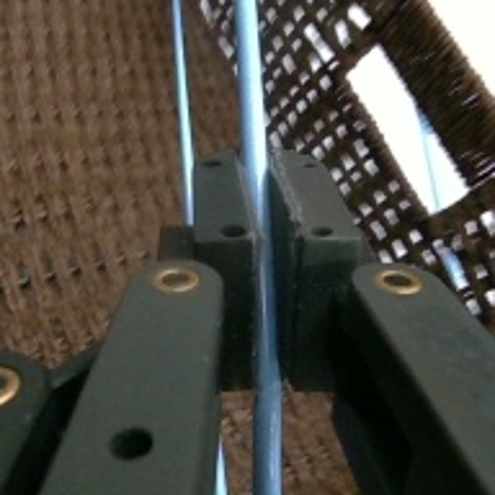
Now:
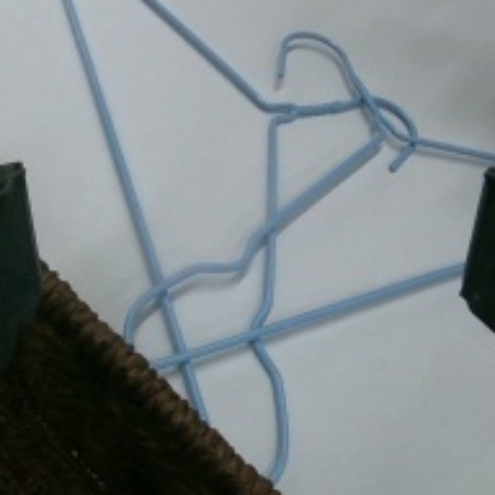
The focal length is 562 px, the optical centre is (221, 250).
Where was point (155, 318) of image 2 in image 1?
hidden
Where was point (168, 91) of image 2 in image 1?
hidden
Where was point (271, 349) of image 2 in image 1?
out of view
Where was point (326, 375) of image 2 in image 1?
out of view
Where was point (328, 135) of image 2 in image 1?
out of view
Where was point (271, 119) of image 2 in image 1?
out of view
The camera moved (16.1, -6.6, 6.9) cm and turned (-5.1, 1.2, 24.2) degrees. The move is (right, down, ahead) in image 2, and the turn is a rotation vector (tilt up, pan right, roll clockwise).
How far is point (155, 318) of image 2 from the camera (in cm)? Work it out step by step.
Match in image 1: hidden, so can't triangulate
Depth ≈ 25.4 cm
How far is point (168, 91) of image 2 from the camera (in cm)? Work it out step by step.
Match in image 1: hidden, so can't triangulate
Depth ≈ 33.5 cm
